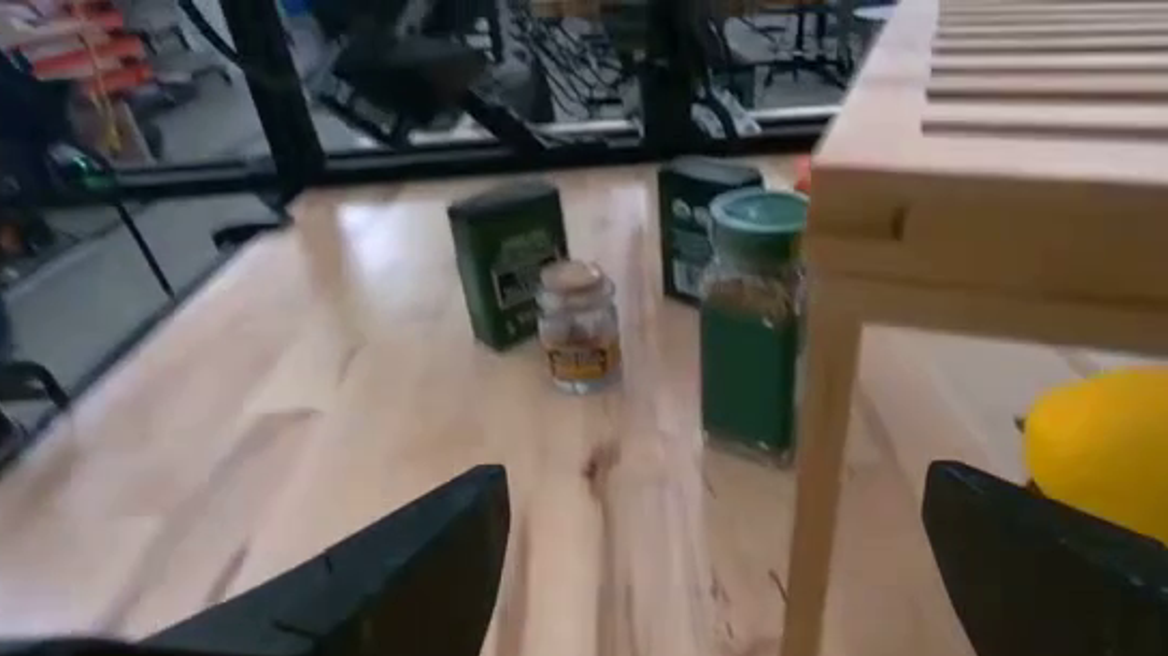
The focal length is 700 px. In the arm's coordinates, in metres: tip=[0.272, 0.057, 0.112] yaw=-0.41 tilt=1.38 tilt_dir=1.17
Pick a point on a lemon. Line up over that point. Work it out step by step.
Lemon: at (1160, 450)
Going straight down, the gripper lands: below the image
Offset right in the image ≈ 0.122 m
Offset up in the image ≈ 0.064 m
Image right, in the arm's axes = (cos(yaw), sin(yaw)) = (cos(-0.41), sin(-0.41)) = (0.917, -0.399)
Image up, in the arm's axes = (-sin(yaw), cos(yaw)) = (0.399, 0.917)
Move = offset right × image right + offset up × image up = 0.122 × (0.917, -0.399) + 0.064 × (0.399, 0.917) = (0.137, 0.010) m
New position = tip + move = (0.272, 0.057) + (0.137, 0.010) = (0.409, 0.067) m
Distance to move = √(0.137² + 0.010²) = 0.137 m
Lined up before the move (within 0.02 m)? 0.137 ≥ 0.02, so no
